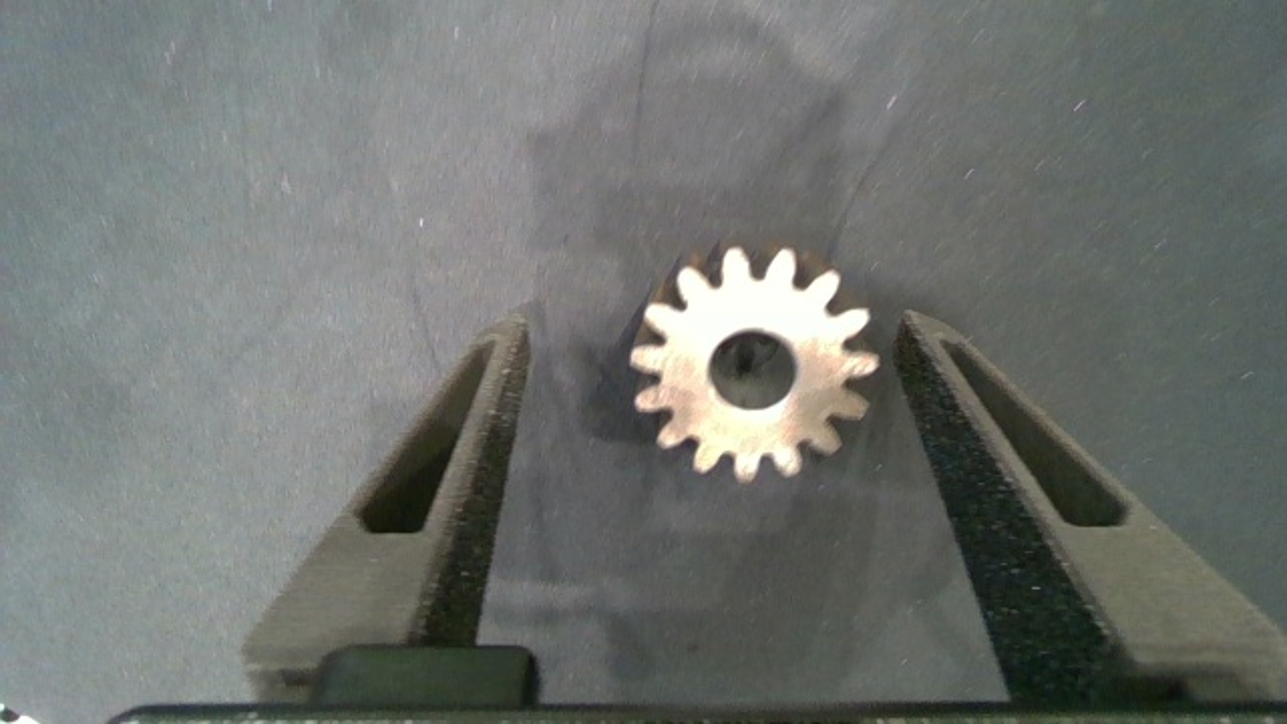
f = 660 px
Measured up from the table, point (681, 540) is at 0.0 cm.
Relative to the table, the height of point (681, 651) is 0.0 cm.
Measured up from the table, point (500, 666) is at 8.4 cm.
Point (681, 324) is 1.8 cm above the table.
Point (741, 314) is 1.8 cm above the table.
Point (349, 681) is 8.6 cm above the table.
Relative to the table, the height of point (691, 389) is 1.9 cm.
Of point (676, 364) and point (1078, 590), point (1078, 590) is higher.
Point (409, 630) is 7.9 cm above the table.
